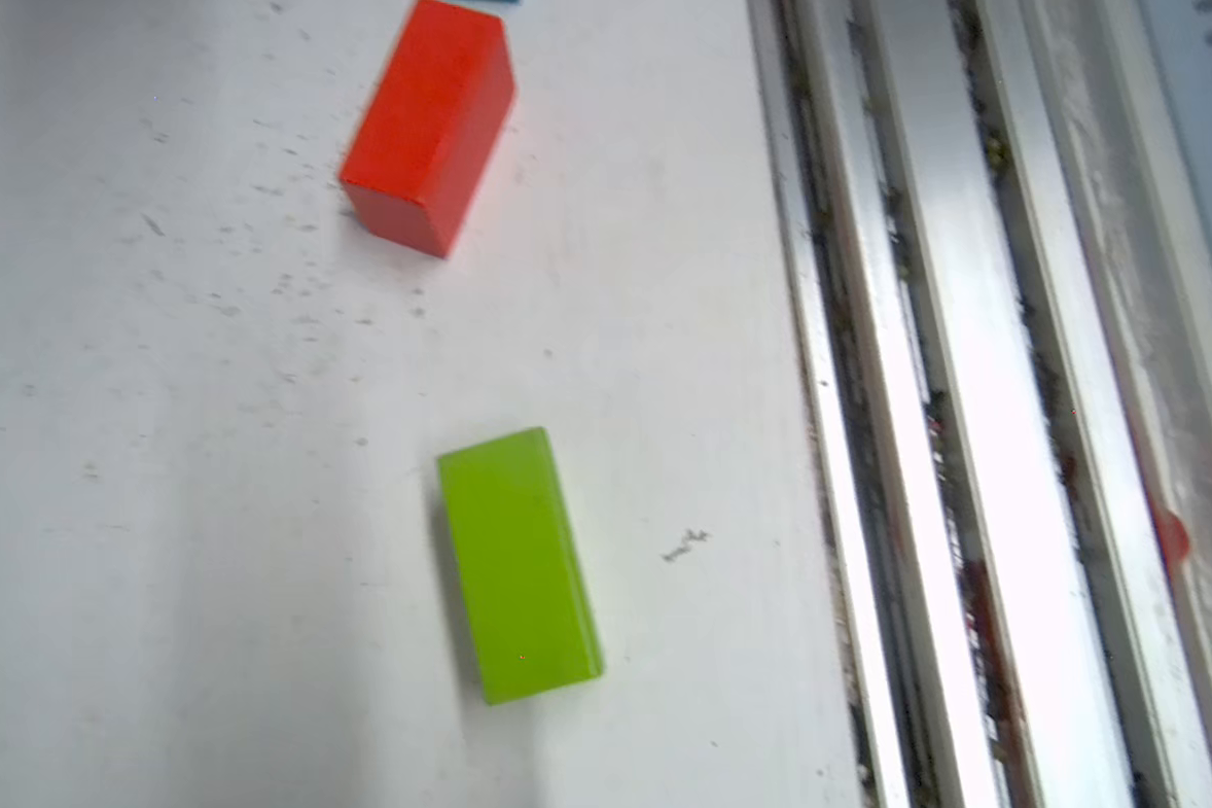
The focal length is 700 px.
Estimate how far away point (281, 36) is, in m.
0.248
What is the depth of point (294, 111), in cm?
24.2
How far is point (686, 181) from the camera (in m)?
0.216
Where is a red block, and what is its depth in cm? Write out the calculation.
Location: (433, 119)
Edge pixels: (373, 99), (492, 149)
Size in the image = √((492 - 373)² + (149 - 99)²) = 129 px
Physical size ≈ 3.7 cm
Depth = focal length · physical size / size in the image = 700 · 3.7 / 129 = 20.1 cm
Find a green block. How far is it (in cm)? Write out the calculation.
Location: (529, 613)
Edge pixels: (486, 443), (546, 690)
Size in the image = √((546 - 486)² + (690 - 443)²) = 254 px
Physical size ≈ 6.0 cm
Depth = focal length · physical size / size in the image = 700 · 6.0 / 254 = 16.5 cm
